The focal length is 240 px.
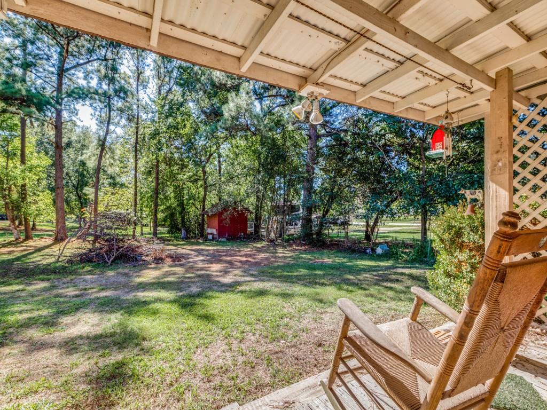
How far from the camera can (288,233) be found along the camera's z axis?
11.7 metres

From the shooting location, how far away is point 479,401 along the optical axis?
1080 millimetres

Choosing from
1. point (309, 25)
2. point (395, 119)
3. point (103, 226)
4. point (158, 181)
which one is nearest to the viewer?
point (309, 25)

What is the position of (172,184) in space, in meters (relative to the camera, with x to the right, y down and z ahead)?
(-5.81, -1.15, 13.80)

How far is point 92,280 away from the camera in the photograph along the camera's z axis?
4676 mm

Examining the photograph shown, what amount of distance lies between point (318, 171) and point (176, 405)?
9340 millimetres

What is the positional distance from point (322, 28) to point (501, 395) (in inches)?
112

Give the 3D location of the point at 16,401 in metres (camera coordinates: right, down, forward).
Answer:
(-1.72, 1.32, 1.61)

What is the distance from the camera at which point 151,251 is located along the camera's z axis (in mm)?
6801

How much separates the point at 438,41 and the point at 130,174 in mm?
18343

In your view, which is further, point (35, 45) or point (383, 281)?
point (35, 45)

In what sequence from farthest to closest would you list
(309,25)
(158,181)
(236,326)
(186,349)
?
(158,181) > (236,326) > (186,349) > (309,25)

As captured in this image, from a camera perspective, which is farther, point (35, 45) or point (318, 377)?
point (35, 45)

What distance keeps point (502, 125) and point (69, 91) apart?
10150 millimetres

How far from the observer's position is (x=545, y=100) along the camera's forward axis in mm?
2398

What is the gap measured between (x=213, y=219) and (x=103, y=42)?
28.9ft

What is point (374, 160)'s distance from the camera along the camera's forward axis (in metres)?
8.85

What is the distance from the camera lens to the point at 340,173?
9.62 meters

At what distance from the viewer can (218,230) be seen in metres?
12.7

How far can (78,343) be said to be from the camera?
2354 millimetres

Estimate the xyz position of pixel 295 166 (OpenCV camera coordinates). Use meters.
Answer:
(0.96, -1.68, 10.46)

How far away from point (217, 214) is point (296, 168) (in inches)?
198

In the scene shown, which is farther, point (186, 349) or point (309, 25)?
point (186, 349)
